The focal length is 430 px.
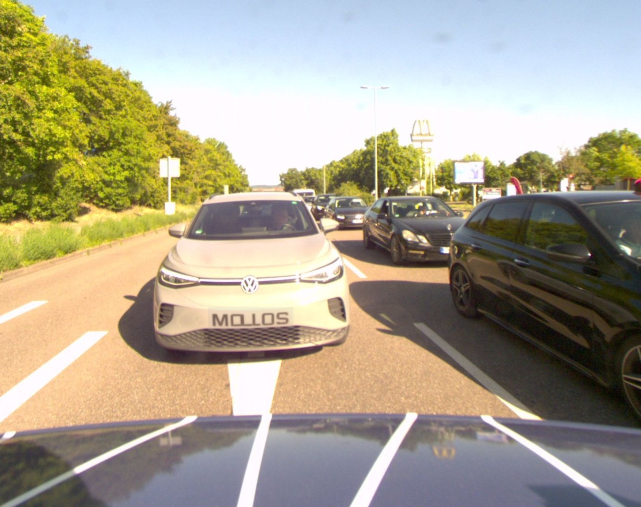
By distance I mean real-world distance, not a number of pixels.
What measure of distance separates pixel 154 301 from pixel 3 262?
679 cm

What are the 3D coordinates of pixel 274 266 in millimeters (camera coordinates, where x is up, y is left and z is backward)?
(-116, 462, -4045)

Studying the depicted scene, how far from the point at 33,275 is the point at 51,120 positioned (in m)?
9.17

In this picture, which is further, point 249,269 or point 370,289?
point 370,289

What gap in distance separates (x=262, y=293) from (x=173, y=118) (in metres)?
43.1

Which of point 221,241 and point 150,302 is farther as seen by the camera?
point 221,241

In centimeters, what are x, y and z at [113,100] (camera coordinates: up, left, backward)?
(1090, 1512, -2818)

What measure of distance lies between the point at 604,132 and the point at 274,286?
8029 centimetres

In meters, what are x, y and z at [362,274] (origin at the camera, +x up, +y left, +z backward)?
(-0.41, -0.78, -9.27)

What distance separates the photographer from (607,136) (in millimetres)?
68426

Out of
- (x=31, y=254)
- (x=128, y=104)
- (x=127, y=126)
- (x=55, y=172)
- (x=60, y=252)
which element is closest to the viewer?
(x=31, y=254)

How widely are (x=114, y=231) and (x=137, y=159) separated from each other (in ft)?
51.4

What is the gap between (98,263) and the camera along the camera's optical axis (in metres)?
11.3

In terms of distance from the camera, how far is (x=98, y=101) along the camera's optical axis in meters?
30.1

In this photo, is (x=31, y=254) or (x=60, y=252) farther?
(x=60, y=252)

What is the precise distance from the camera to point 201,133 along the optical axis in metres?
74.8

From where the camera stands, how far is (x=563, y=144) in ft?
134

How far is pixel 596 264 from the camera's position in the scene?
14.1 feet

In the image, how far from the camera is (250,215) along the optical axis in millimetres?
5201

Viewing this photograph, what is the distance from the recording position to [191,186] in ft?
176

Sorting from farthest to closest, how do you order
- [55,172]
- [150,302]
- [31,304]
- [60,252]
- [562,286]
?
[55,172] → [60,252] → [31,304] → [150,302] → [562,286]

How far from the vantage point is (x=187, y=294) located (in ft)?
11.8

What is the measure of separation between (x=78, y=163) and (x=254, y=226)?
18.6 metres
